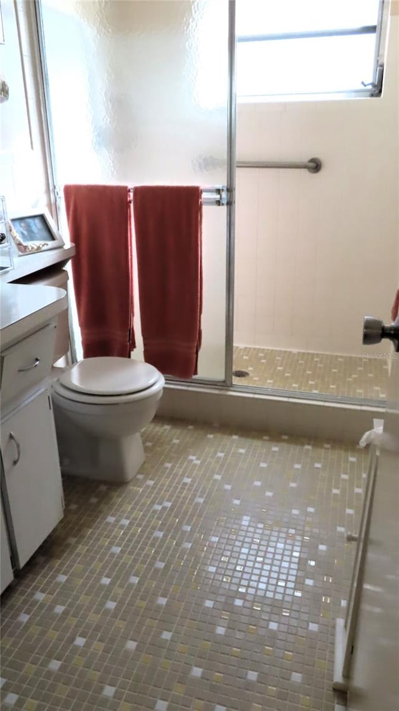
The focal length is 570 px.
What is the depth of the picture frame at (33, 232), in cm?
227.9
